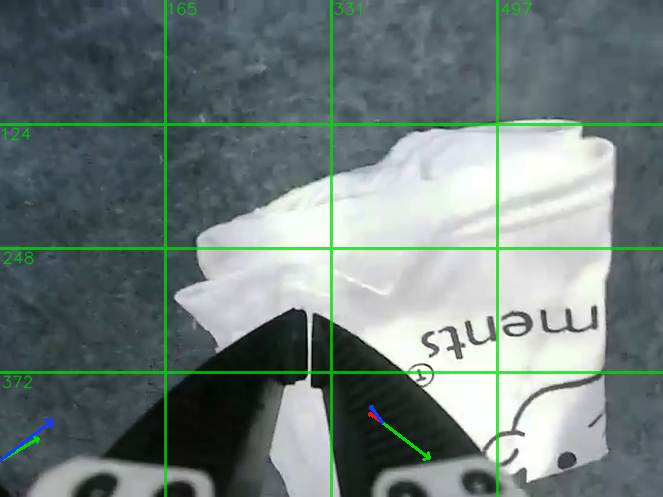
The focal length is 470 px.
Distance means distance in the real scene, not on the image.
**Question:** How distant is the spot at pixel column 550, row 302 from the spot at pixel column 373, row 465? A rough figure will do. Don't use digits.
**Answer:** Six inches

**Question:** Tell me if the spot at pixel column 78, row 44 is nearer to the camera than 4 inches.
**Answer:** No

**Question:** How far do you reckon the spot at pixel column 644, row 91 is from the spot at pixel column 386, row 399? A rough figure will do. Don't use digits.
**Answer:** Six inches

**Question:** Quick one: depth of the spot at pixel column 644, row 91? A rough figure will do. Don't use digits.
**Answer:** Seven inches

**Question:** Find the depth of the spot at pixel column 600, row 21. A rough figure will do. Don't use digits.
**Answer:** Six inches

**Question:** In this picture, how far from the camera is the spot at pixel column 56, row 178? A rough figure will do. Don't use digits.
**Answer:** Seven inches

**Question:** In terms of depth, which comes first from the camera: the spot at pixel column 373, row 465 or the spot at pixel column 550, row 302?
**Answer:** The spot at pixel column 373, row 465

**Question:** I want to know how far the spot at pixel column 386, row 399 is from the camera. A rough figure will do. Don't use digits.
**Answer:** Four inches

